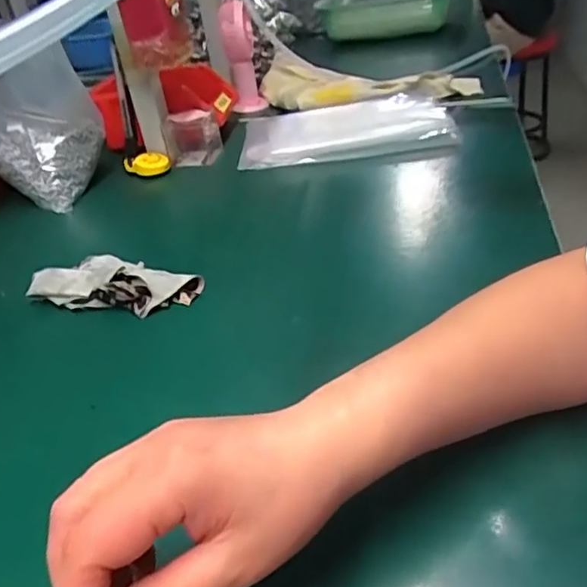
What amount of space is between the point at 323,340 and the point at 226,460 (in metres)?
0.596

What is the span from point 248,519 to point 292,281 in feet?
1.770

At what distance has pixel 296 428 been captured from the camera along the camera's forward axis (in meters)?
0.247

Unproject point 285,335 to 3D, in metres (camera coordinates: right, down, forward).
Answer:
(-0.011, 0.058, 0.802)

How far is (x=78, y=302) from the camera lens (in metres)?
0.500

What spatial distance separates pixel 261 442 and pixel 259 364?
0.593 meters

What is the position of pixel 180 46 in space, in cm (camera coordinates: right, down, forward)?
(-13.2, -28.8, 70.1)

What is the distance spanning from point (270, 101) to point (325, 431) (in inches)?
29.58

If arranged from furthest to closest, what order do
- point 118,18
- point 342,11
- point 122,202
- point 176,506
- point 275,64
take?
point 342,11 → point 275,64 → point 122,202 → point 118,18 → point 176,506

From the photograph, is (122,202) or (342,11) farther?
(342,11)

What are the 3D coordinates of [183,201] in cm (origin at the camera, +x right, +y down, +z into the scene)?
(-12.6, -10.6, 68.7)

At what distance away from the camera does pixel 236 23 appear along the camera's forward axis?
0.893 meters

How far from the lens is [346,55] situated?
1.210 m

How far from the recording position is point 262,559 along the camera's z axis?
0.722ft

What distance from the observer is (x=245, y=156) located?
0.742 metres

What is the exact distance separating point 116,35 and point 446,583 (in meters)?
0.669

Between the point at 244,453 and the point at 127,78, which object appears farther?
the point at 127,78

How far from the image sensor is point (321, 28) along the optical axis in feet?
4.394

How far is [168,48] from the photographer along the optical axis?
676 mm

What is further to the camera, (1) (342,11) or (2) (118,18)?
(1) (342,11)

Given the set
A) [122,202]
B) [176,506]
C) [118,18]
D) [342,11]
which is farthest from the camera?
[342,11]

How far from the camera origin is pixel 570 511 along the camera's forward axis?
0.277m

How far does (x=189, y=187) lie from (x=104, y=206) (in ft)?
0.430
